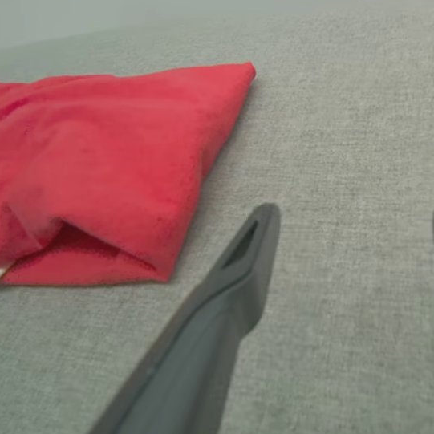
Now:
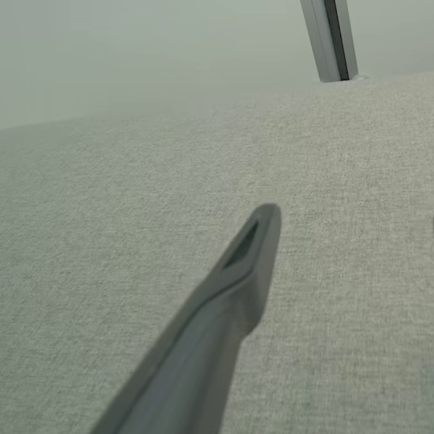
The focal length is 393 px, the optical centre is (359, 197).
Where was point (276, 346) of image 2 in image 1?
[341, 232]
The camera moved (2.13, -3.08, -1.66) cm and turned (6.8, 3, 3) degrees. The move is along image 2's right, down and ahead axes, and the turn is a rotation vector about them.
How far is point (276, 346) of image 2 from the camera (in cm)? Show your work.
In image 1: (341, 232)
Lens distortion: small
With the camera's turn undone = (341, 232) rotated by (-6.8, -3, -3) degrees = (323, 281)
Disparity in y = 281 - 346 = -65 px
Pixels from centre = 281 - 197 = 84 px
Depth = (focal length * move down - pixels from centre * move ahead) / disparity = (393 * (-3.08) - 84 * (-1.66)) / (-65) = (-1210.44 - (-139.44)) / (-65) = -1071 / (-65) = 16.5 cm
